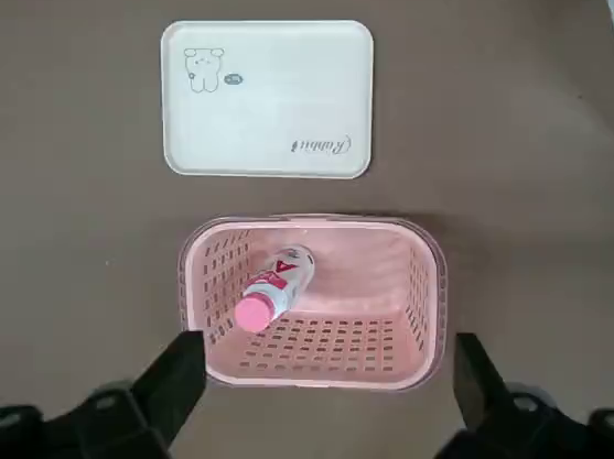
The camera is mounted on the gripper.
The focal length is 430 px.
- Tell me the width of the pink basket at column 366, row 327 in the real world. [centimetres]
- It's about 20.0 cm across.
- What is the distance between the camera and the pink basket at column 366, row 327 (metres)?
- 0.612 m from the camera.
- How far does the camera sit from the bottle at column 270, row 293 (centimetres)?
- 47.3 cm or so.
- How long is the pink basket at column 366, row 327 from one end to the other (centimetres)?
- 30.0 cm or so.
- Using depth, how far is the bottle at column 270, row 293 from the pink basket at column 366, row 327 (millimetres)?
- About 194 mm apart.
